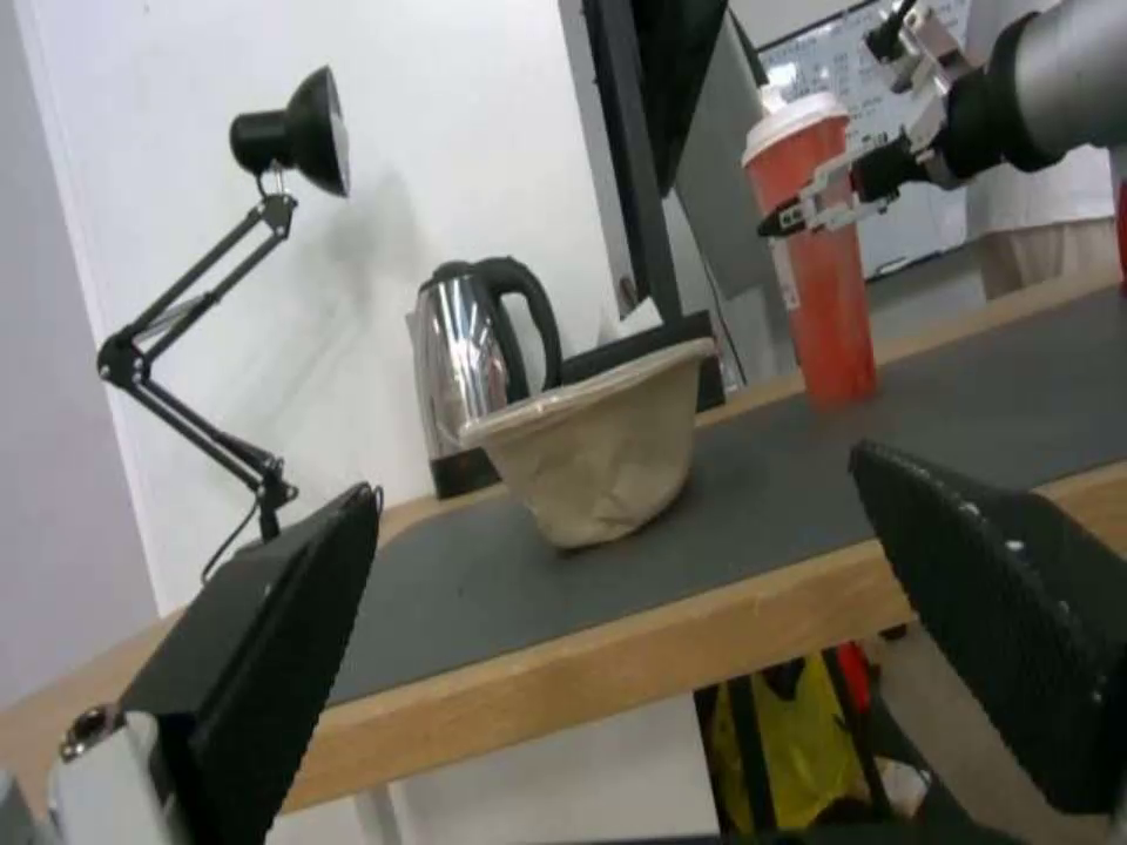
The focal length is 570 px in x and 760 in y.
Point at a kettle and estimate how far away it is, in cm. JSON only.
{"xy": [471, 377], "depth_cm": 78.2}
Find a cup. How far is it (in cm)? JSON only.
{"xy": [820, 271], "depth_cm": 51.6}
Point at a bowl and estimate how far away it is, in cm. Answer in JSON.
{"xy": [592, 453], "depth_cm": 31.1}
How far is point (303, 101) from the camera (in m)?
0.691
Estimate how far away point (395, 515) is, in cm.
83.6
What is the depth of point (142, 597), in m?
0.940
